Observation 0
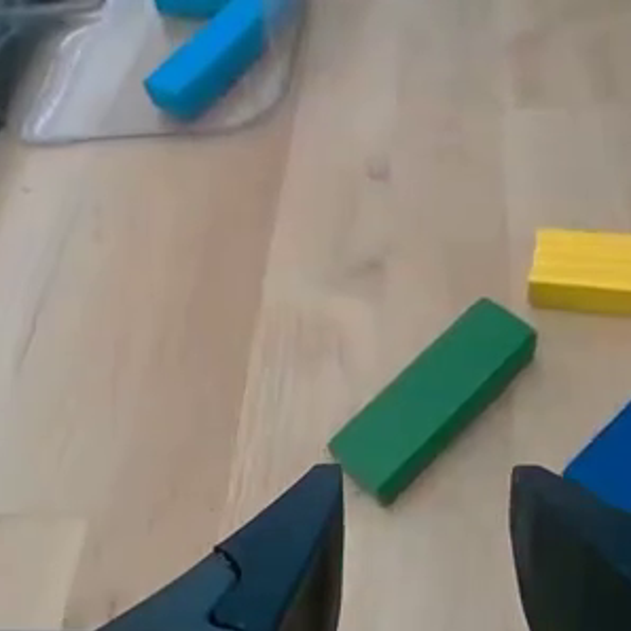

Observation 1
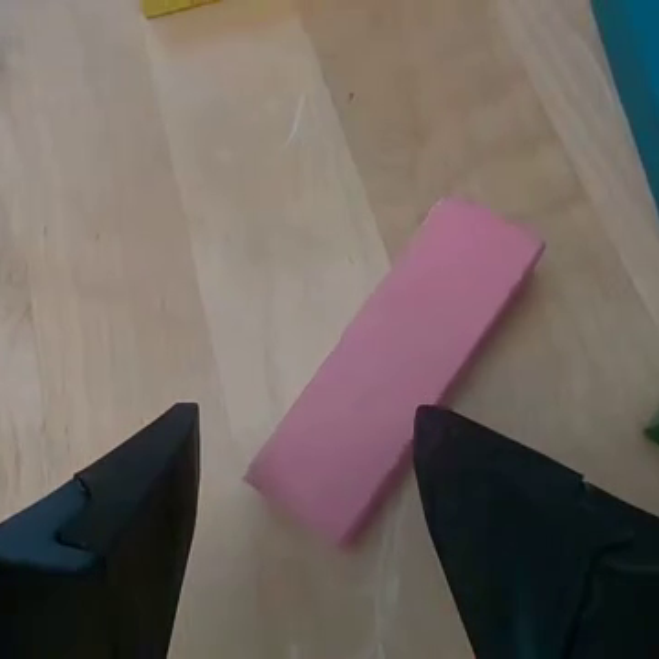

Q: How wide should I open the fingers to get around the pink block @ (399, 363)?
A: 2.4 cm
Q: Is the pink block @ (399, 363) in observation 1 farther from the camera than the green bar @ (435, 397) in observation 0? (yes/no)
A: no
